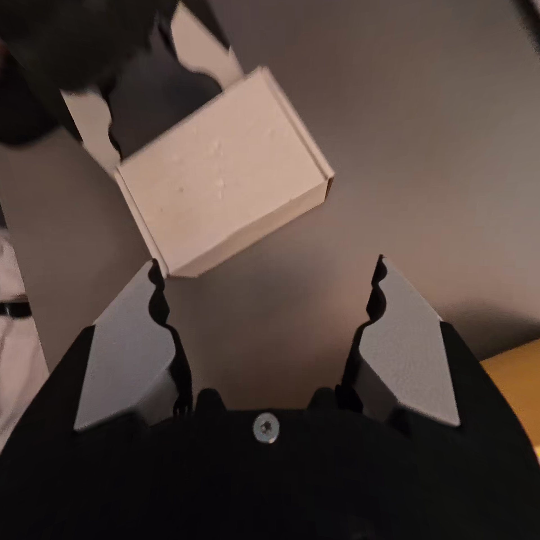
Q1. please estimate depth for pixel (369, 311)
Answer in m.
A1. approx. 0.105 m

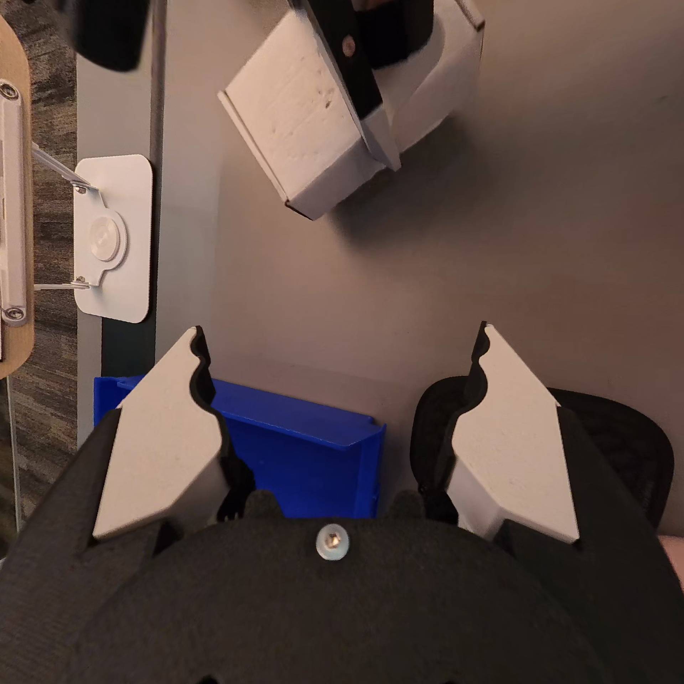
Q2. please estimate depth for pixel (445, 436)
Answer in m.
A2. approx. 0.077 m

